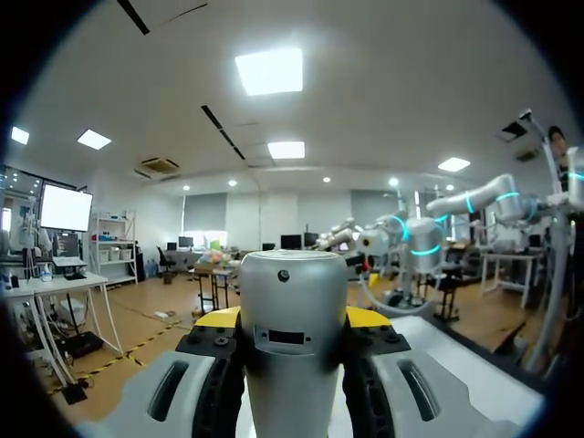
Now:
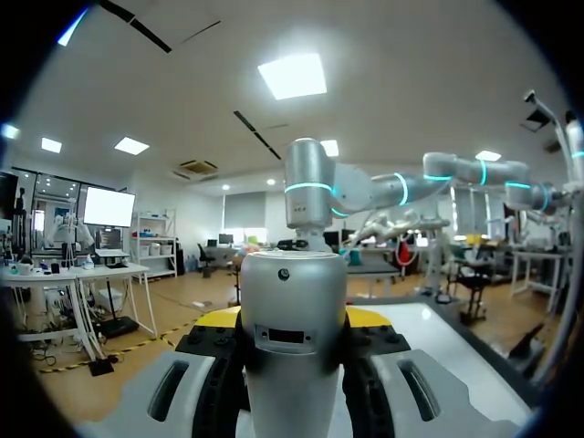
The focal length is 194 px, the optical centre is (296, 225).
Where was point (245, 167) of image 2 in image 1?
[208, 167]
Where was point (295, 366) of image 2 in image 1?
moved
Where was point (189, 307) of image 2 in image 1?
[152, 318]
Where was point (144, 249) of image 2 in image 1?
[104, 254]
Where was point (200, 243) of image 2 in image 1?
[160, 246]
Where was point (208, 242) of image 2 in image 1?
[168, 245]
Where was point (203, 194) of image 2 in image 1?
[164, 195]
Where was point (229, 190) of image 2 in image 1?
[190, 190]
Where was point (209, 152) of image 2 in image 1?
[172, 150]
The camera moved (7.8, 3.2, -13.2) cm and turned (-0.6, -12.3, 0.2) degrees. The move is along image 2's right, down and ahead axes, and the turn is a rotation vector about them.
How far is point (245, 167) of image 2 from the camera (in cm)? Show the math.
Match in image 1: (208, 167)
Lens distortion: too large to triangulate
Estimated depth ≈ 412.3 cm
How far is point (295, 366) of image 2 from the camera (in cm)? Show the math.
Match in image 1: it moved, so can't triangulate
Estimated depth ≈ 6.8 cm
